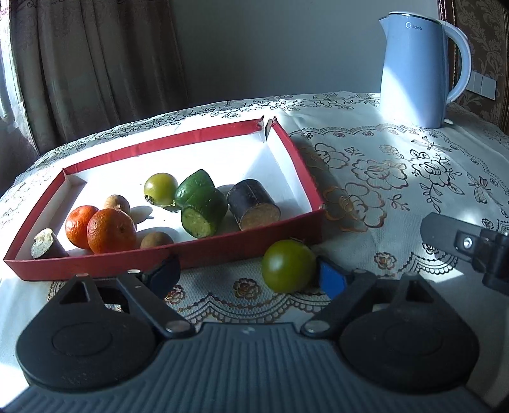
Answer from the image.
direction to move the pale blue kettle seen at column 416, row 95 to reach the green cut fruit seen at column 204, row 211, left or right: left
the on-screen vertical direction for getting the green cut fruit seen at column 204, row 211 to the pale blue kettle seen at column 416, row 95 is up
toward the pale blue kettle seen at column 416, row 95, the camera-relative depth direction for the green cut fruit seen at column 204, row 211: farther
